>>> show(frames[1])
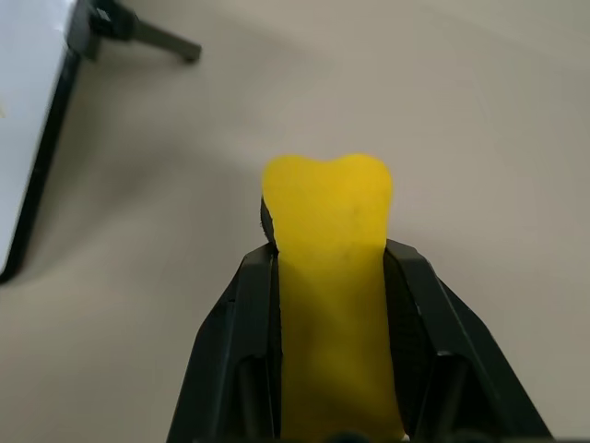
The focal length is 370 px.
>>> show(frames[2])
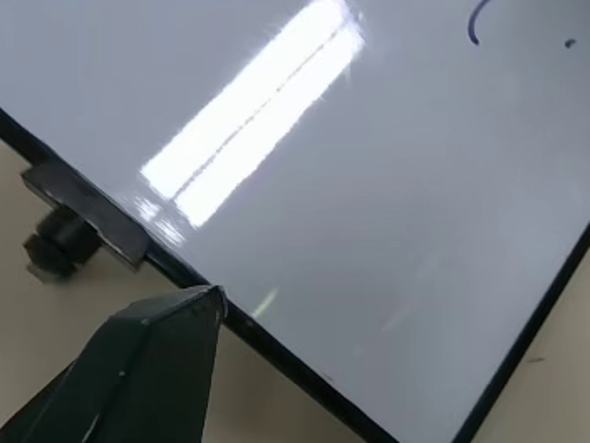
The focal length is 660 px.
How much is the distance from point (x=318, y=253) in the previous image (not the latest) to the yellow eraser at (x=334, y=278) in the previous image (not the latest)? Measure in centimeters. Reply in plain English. They're about 0.7 centimetres apart.
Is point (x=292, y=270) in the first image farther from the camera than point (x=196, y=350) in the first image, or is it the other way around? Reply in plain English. Point (x=292, y=270) in the first image is deeper.
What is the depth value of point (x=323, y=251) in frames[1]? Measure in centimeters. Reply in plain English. I'd say 8.5 centimetres.
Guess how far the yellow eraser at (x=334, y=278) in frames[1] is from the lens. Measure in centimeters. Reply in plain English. Somewhere near 8.3 centimetres.
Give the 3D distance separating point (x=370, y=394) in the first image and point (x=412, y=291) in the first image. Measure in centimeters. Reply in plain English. It's about 2.4 centimetres.
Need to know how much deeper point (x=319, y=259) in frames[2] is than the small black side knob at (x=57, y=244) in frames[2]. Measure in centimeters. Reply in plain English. Close to 3.3 centimetres.
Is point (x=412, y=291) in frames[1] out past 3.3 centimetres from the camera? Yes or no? Yes.
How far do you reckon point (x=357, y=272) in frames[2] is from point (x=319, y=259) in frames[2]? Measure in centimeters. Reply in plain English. I get 1.1 centimetres.
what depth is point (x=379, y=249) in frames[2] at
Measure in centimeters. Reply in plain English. Its depth is about 17.6 centimetres.
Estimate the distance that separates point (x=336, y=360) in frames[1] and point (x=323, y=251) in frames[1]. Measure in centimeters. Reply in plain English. Straight line: 2.4 centimetres.
